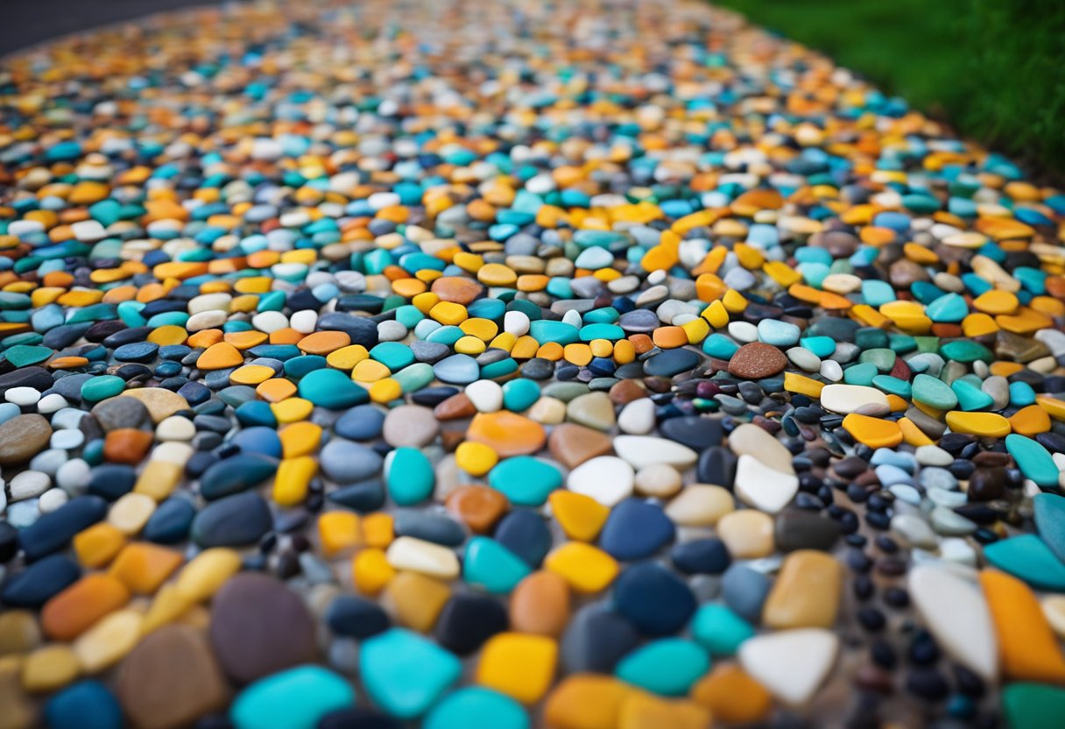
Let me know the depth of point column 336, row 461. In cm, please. 41.5 cm.
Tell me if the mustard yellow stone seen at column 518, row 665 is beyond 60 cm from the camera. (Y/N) N
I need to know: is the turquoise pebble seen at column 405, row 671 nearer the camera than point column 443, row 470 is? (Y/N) Y
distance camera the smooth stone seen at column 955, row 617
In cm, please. 35.4 cm, roughly.
